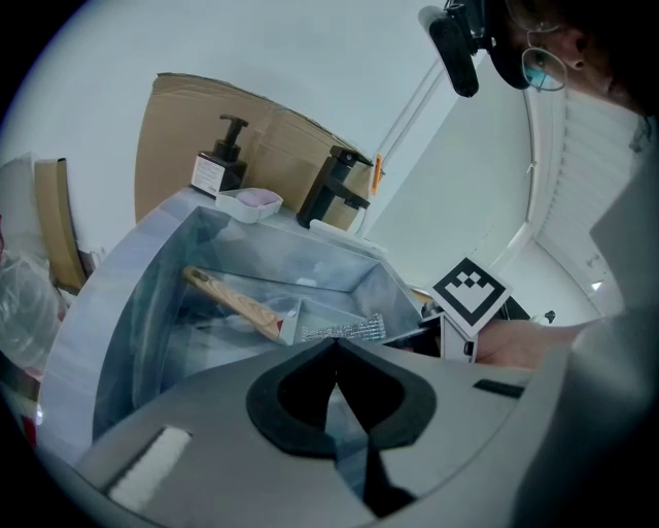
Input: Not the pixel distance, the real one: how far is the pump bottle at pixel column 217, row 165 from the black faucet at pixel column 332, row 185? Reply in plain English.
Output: Estimated: 18.8 centimetres.
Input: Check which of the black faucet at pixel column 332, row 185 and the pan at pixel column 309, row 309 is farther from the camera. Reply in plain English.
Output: The pan is the more distant one.
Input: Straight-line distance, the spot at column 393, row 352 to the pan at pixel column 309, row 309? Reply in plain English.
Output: Estimated: 25.0 centimetres.
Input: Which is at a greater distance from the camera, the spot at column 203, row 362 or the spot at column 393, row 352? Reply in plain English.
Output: My answer is the spot at column 203, row 362.
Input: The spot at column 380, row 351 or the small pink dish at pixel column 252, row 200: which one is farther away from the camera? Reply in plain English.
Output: That would be the small pink dish at pixel column 252, row 200.
